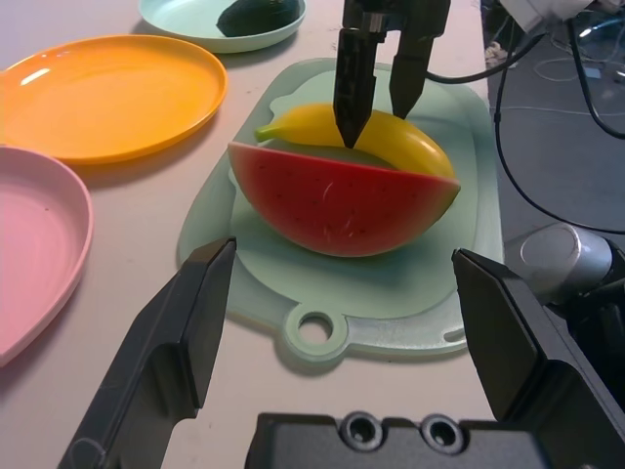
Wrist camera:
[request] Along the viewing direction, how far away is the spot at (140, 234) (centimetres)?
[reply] Close to 25.6 centimetres.
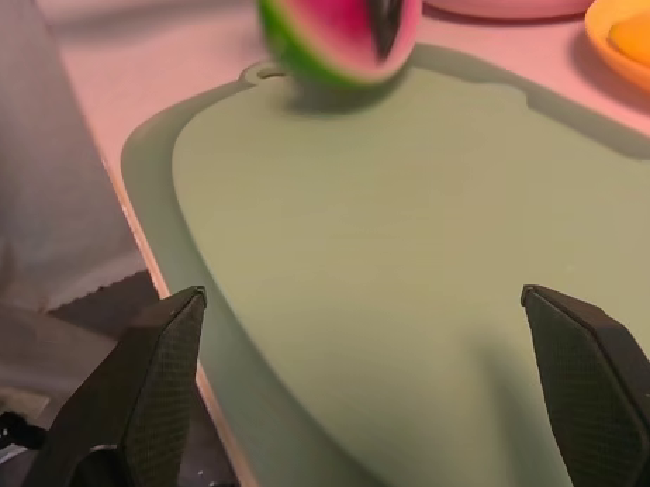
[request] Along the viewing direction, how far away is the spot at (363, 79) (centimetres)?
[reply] Close to 29.4 centimetres.
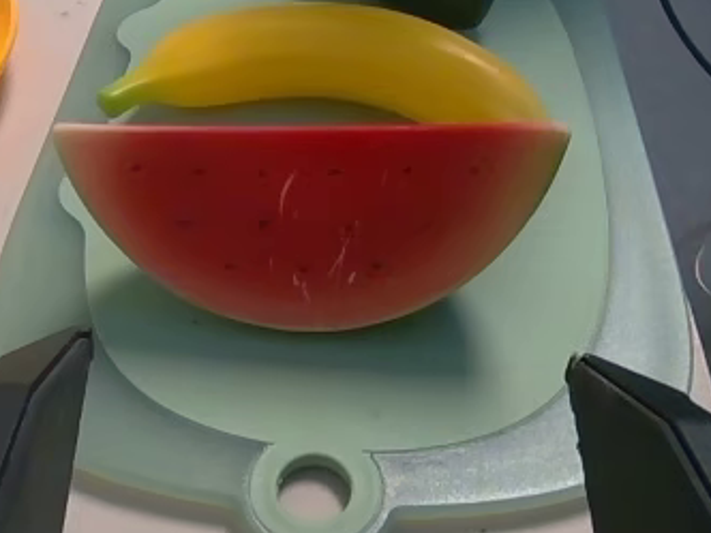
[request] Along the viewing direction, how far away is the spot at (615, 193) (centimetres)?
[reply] Close to 29.9 centimetres.
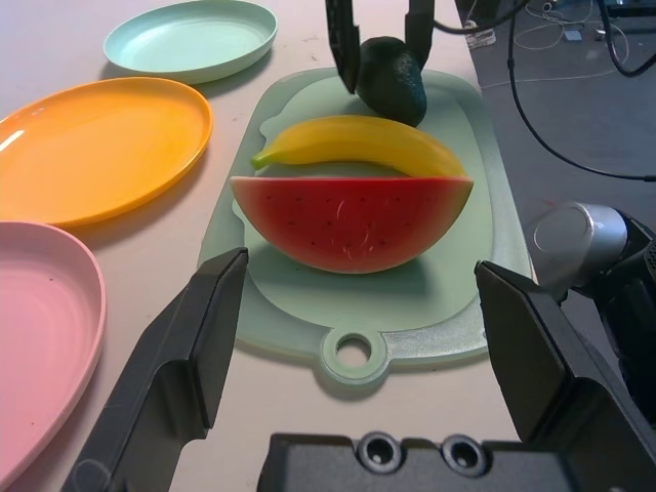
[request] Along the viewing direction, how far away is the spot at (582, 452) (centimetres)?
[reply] Close to 8.0 centimetres.
